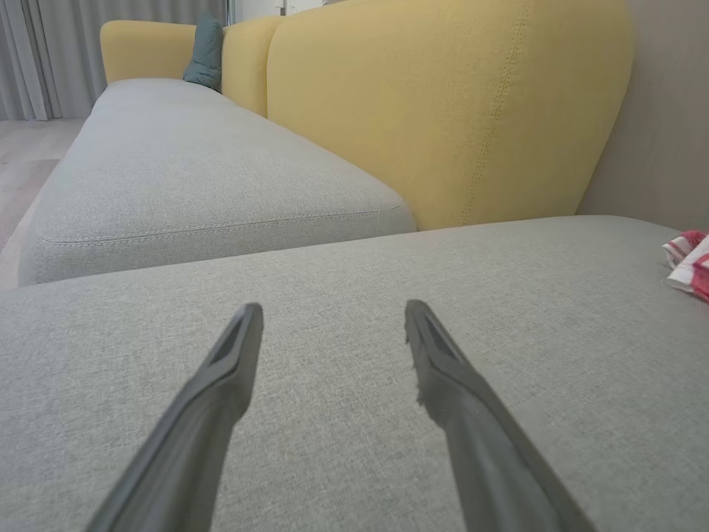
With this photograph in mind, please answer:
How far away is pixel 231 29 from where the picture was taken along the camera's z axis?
1.821m

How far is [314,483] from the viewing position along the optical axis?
5.26 inches

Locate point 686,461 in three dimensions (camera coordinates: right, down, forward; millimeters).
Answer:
(152, 89, 162)

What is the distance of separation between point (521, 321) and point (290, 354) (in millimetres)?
153

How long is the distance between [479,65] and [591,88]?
182 millimetres

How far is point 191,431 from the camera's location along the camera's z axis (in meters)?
0.063

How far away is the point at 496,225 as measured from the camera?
472mm

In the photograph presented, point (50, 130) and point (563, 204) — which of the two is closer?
point (563, 204)

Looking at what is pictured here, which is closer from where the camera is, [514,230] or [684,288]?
[684,288]

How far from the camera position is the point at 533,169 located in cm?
58.8

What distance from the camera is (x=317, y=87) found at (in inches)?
38.76

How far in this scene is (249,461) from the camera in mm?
138

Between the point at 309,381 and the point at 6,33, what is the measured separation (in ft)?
12.106

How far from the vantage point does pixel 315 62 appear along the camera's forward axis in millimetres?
978

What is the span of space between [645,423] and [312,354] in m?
0.171

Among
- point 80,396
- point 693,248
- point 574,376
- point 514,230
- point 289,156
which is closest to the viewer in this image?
point 80,396

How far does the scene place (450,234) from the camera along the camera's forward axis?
1.357 ft

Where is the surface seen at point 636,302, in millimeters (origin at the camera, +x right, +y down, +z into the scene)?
(216, 28, 283)

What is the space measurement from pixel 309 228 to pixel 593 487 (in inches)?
16.64

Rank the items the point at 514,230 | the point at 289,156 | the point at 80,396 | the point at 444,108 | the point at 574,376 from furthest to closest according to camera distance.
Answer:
the point at 289,156
the point at 444,108
the point at 514,230
the point at 574,376
the point at 80,396

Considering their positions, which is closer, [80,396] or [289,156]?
[80,396]

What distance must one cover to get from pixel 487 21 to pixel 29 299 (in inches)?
24.35

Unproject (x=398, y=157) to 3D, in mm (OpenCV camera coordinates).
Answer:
(82, -206, 699)
